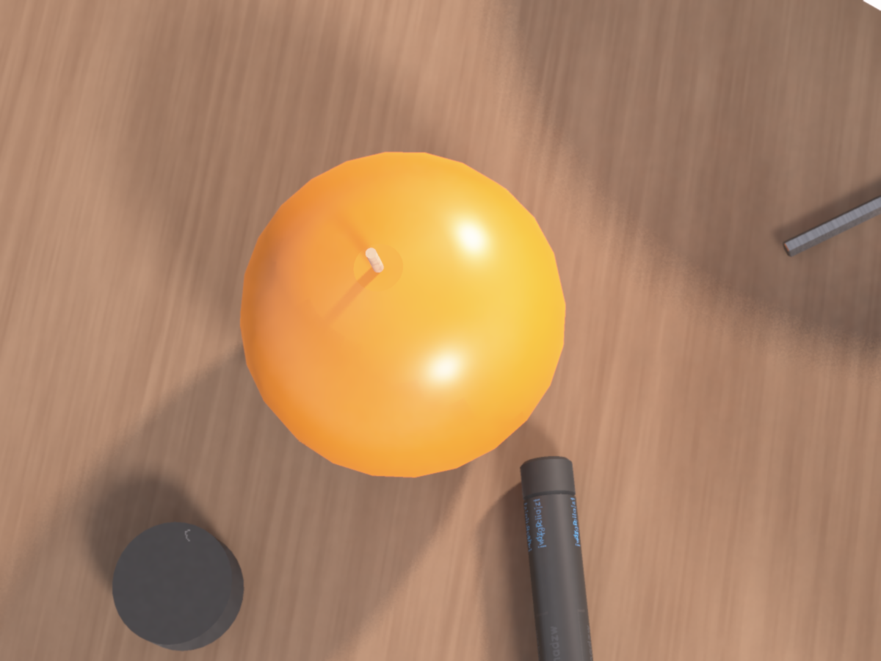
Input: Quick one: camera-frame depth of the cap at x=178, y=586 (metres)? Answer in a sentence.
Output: It's about 0.472 m away.
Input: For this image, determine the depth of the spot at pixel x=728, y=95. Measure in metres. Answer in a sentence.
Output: The depth is 0.505 m.
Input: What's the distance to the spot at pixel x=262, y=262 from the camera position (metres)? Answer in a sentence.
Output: The depth is 0.441 m.
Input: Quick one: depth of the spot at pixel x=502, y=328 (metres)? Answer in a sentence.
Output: I'd say 0.428 m.
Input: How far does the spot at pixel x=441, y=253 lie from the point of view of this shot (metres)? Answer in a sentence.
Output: Its depth is about 0.425 m.
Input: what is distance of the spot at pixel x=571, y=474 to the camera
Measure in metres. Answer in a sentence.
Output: It's about 0.471 m away.
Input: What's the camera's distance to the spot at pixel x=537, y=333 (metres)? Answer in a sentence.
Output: It's about 0.436 m away.
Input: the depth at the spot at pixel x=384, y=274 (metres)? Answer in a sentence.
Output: The depth is 0.424 m.
